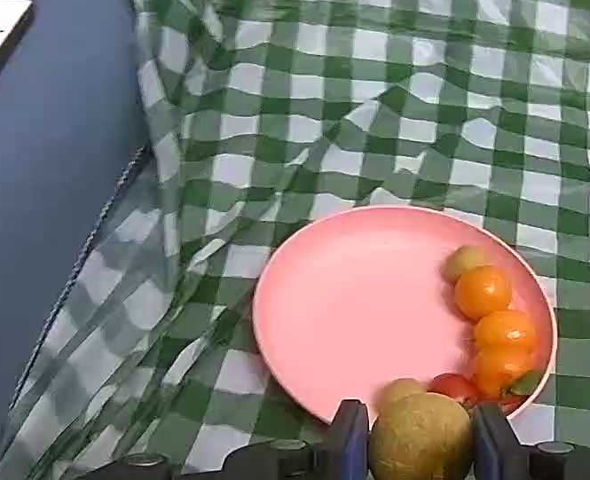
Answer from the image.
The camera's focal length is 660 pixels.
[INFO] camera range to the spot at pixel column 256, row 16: 628 mm
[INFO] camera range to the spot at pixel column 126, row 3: 489 mm
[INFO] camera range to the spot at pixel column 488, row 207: 518 mm
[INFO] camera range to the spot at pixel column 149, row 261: 455 mm
